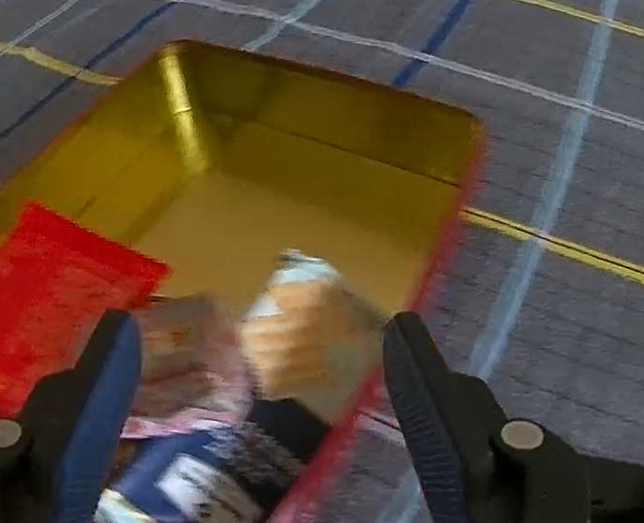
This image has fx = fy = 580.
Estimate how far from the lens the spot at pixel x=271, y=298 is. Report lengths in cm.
19.3 centimetres
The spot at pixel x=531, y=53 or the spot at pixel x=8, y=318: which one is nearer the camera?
The spot at pixel x=8, y=318
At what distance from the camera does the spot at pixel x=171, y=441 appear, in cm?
15.9 centimetres
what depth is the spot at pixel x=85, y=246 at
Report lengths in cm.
19.0 centimetres
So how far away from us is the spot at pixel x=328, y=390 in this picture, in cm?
19.0 centimetres
